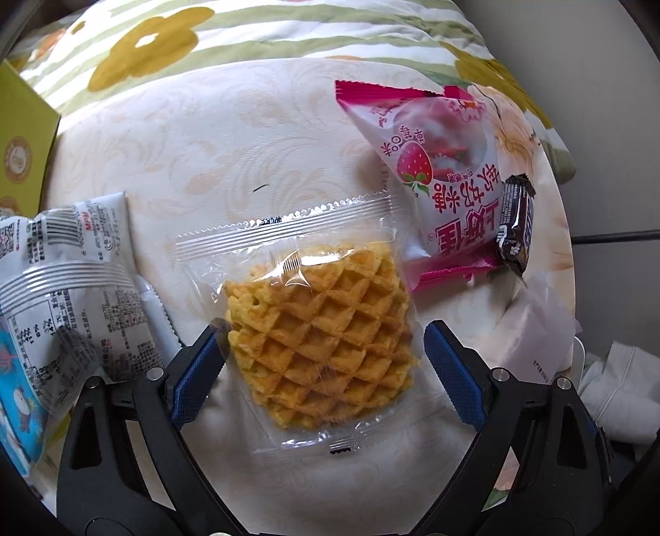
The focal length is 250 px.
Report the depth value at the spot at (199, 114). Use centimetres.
About 11.8 cm from the camera.
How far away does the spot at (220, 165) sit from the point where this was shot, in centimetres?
About 11.9 cm from the camera.
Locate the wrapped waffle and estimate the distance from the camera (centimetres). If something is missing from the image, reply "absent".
(322, 342), 9.5 cm
